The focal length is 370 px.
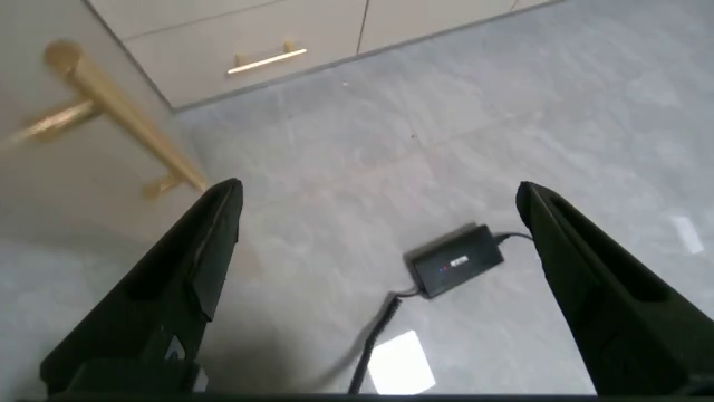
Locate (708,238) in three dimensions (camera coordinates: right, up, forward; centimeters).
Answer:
(93.4, -10.2, 95.4)

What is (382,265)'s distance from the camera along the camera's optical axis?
82.2 cm

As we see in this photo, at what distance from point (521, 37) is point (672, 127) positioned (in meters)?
0.496

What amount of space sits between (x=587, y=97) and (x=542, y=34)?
0.220 m

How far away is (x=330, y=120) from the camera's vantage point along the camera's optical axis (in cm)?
88.4

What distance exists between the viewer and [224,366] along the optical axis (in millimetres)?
732

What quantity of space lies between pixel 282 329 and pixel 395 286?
26.0cm

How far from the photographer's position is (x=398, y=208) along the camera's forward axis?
0.859 metres

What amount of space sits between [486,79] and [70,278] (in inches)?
42.28

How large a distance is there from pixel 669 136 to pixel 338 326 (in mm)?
1045

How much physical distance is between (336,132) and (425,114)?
0.772 ft

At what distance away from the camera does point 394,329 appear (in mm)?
792

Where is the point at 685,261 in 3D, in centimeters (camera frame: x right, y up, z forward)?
(85.1, -16.0, 93.0)

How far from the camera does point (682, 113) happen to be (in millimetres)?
1032

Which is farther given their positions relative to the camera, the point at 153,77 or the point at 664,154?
the point at 664,154

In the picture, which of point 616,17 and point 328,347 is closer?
point 328,347

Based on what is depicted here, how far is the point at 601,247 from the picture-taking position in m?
0.090

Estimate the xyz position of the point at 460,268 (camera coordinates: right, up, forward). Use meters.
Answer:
(0.235, -0.155, 0.819)

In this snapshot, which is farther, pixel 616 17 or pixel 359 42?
pixel 616 17

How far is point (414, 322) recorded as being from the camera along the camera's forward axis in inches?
31.53

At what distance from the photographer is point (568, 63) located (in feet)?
3.331
